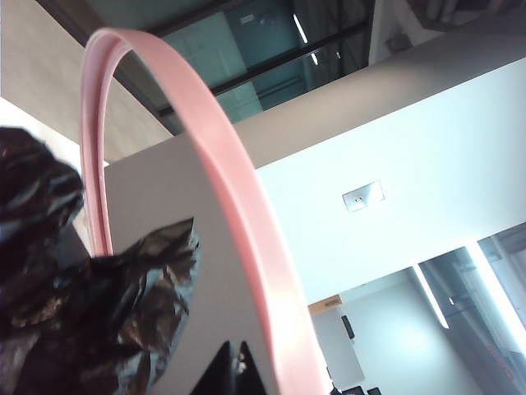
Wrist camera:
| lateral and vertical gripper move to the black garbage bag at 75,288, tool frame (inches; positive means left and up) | (3.4, -2.0) |
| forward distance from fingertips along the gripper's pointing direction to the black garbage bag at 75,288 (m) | 0.067 |
